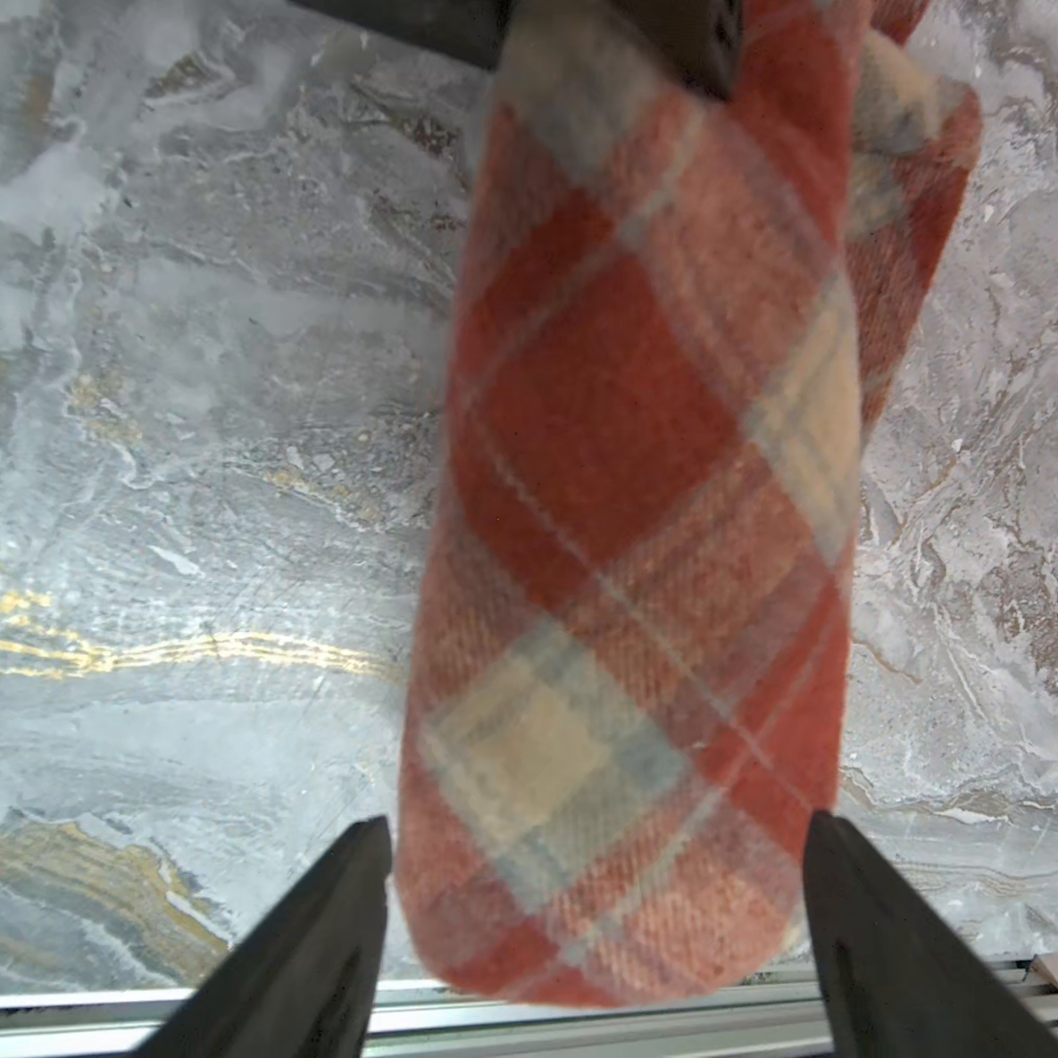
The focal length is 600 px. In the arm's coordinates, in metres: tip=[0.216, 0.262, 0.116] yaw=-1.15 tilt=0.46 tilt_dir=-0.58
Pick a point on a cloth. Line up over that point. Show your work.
Cloth: at (659, 698)
Where the gripper would land: (562, 759)
Gap right in the picture ≈ 0.020 m
Gap up in the picture ≈ 0.011 m
Picture right, in the arm's axes = (cos(yaw), sin(yaw)) = (cos(-1.15), sin(-1.15)) = (0.408, -0.913)
Picture up, in the arm's axes = (-sin(yaw), cos(yaw)) = (0.913, 0.408)
Move = gap right · picture right + gap up · picture up = 0.020 · (0.408, -0.913) + 0.011 · (0.913, 0.408) = (0.018, -0.014) m
New position = tip + move = (0.216, 0.262) + (0.018, -0.014) = (0.234, 0.248) m
Distance to move = √(0.018² + (-0.014)²) = 0.023 m
Lined up to begin with (within 0.02 m)? 0.023 ≥ 0.02, so no
